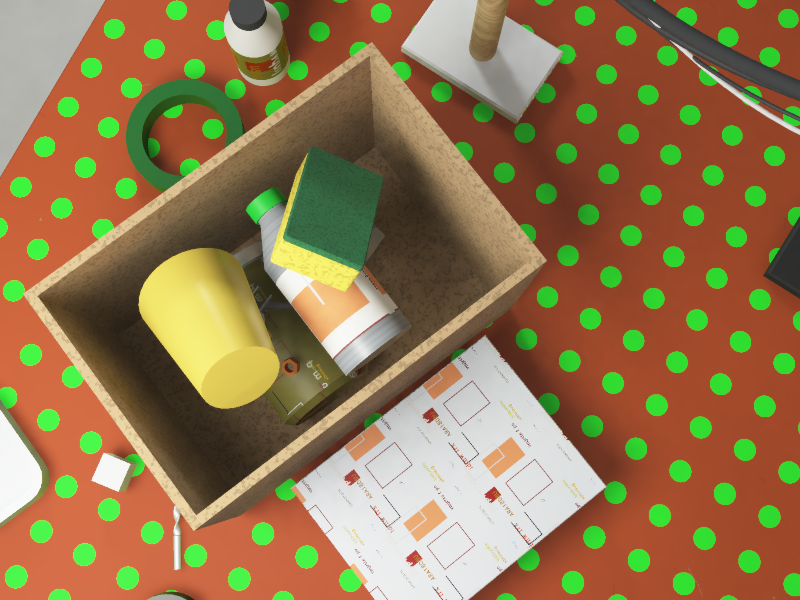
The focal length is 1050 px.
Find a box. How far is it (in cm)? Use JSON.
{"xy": [449, 483], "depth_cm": 85.6}
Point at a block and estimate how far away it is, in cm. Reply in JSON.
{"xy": [114, 472], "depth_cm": 89.1}
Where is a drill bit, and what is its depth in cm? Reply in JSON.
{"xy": [177, 540], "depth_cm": 90.1}
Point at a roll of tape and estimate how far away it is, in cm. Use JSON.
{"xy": [165, 102], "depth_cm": 95.0}
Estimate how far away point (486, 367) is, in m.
0.87
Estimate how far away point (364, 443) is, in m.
0.86
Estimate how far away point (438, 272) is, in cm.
94.2
